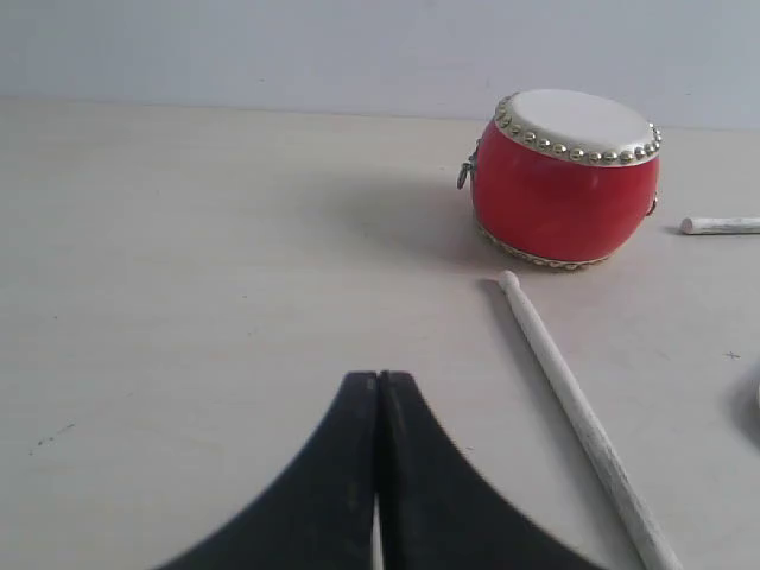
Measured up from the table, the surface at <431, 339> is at zero centimetres.
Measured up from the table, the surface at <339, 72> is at five centimetres.
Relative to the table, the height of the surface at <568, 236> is four centimetres.
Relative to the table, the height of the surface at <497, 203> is four centimetres.
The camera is twenty-seven centimetres above the table.
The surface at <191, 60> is five centimetres above the table.
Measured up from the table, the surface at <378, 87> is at three centimetres.
